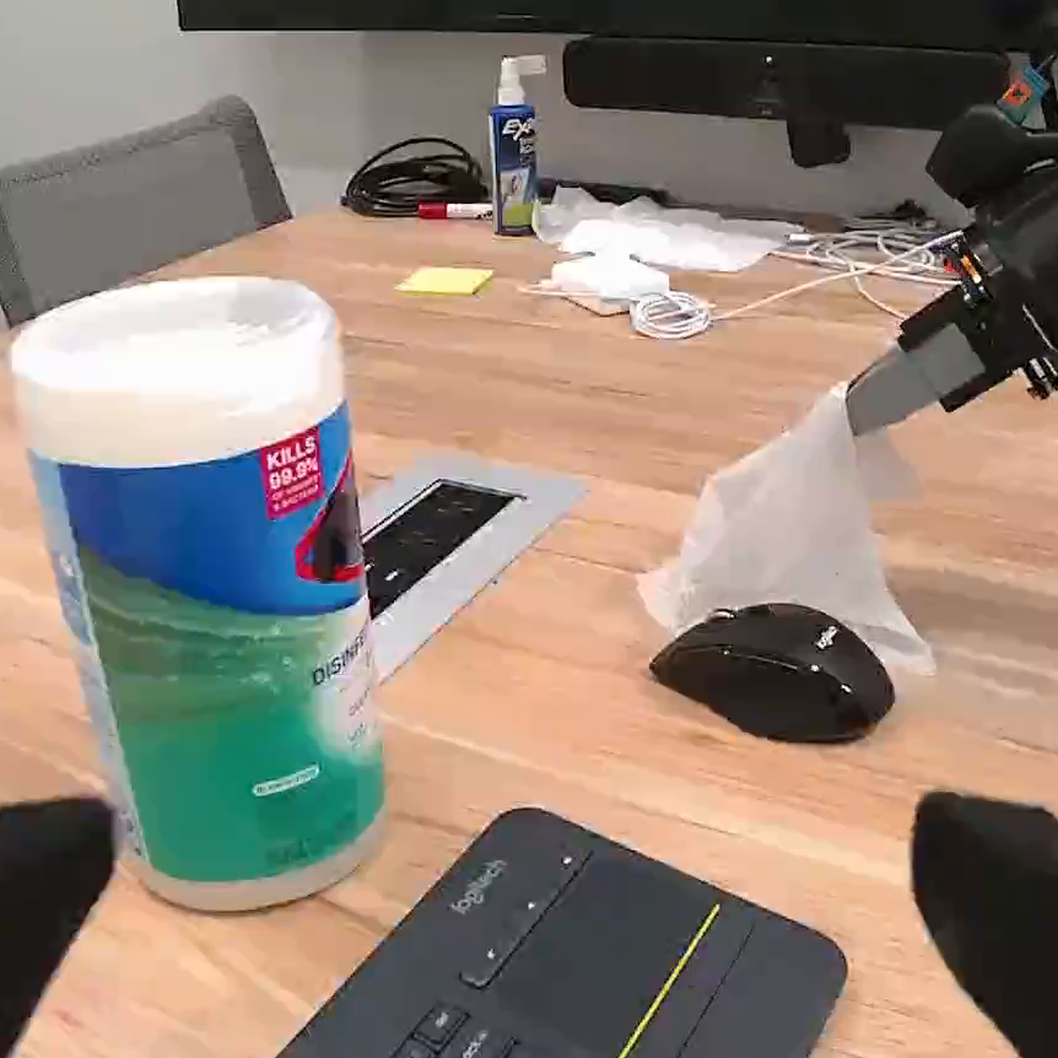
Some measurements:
Give me the width of the black Logitech mouse at (x=777, y=671), please. (in cm)
Probably around 6.2cm.
I'd like to know the distance between the black Logitech mouse at (x=777, y=671) and the disinfecting wipe at (x=188, y=400). (in cm)
I'd say 28.6cm.
What is the true length of the black Logitech mouse at (x=777, y=671), not its size in pixels (cm)?
I'd say 8.8cm.
When you look at this photo, can you tell me which of the two, the black Logitech mouse at (x=777, y=671) or the disinfecting wipe at (x=188, y=400), is positioned farther away from the camera that took it?
The black Logitech mouse is the more distant one.
